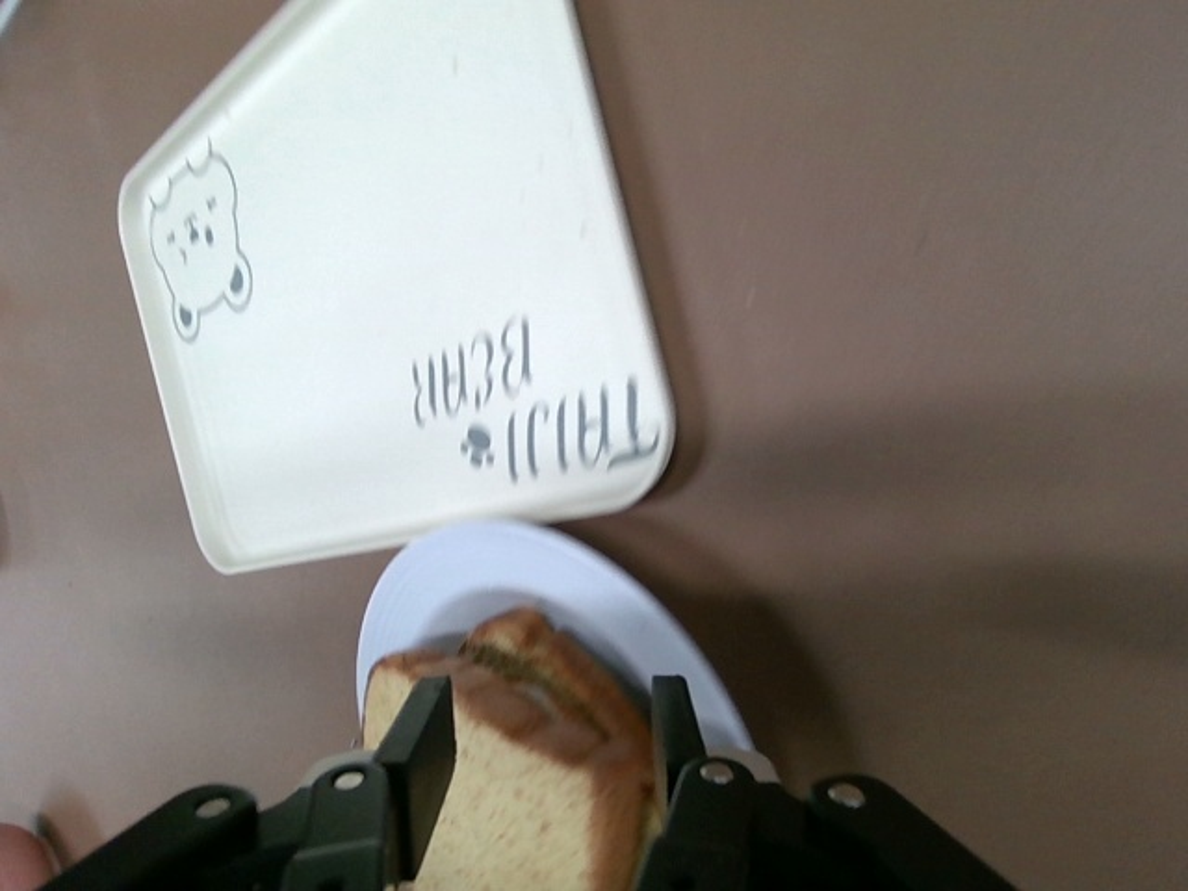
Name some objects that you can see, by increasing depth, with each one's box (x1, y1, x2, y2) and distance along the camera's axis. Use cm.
- white plate: [356, 522, 752, 750], 31.4 cm
- white rectangular tray: [119, 0, 674, 572], 35.0 cm

